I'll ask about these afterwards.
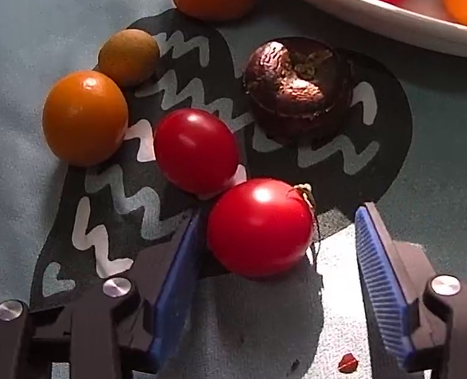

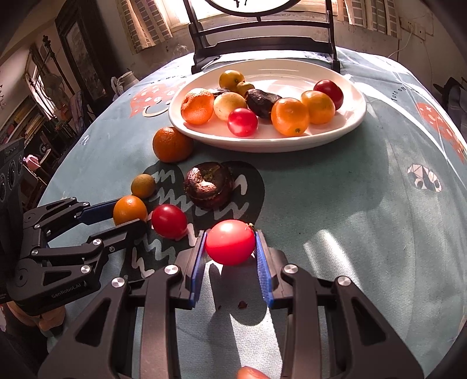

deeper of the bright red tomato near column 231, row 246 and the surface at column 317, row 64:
surface at column 317, row 64
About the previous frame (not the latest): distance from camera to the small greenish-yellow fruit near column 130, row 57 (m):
0.151
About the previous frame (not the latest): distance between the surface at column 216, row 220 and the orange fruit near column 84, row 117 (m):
0.061
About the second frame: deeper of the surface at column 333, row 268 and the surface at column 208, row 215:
surface at column 208, row 215
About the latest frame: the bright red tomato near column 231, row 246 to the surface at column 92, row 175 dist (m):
0.270
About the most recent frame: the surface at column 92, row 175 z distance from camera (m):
0.233
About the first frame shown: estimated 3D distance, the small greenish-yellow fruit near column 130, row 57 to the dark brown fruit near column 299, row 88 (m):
0.074
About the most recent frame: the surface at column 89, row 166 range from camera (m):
0.253
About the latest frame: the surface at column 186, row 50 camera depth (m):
0.836
